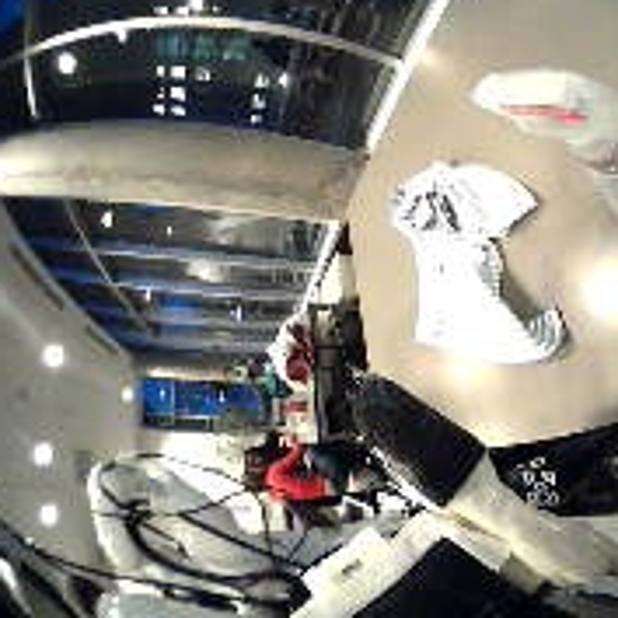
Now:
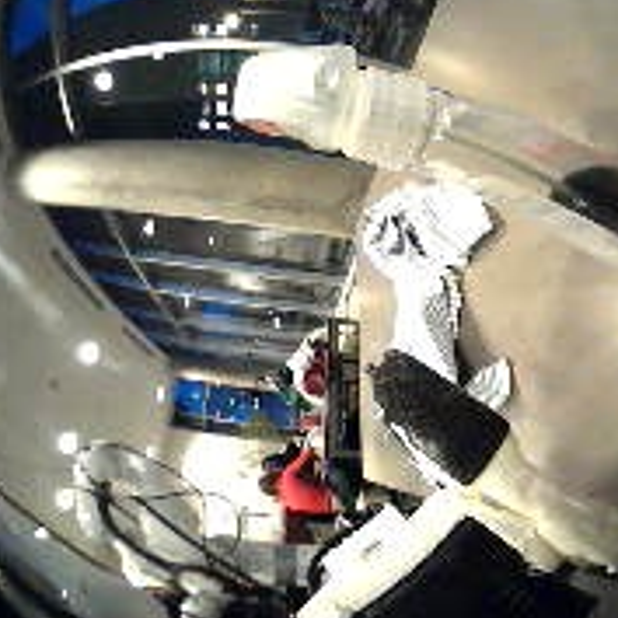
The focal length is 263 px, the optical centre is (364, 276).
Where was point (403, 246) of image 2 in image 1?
[436, 220]
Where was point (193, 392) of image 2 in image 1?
[160, 390]
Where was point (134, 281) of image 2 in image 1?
[95, 276]
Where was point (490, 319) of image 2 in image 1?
[535, 283]
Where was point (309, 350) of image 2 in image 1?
[288, 336]
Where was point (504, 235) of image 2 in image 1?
[543, 209]
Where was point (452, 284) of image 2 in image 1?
[494, 254]
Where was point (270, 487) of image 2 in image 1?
[254, 481]
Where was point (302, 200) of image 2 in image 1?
[278, 183]
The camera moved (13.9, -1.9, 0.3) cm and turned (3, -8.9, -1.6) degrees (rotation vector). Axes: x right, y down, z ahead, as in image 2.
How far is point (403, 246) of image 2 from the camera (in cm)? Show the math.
Match in image 1: (436, 220)
Lens distortion: small
With the camera's turn undone = (436, 220) rotated by (-3, 8.9, 1.6) degrees = (483, 234)
Shift in x = 483 - 403 = 80 px
Pixels from centre = 483 - 364 = 119 px
Depth = (focal length · move right - pixels from centre · move ahead) / shift = (263 · 13.9 - 119 · 0.3) / 80 = (3655.7 - 35.7) / 80 = 3620 / 80 = 45.2 cm
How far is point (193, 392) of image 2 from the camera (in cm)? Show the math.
Match in image 1: (160, 390)
Lens distortion: too large to triangulate
Estimated depth ≈ 614.7 cm
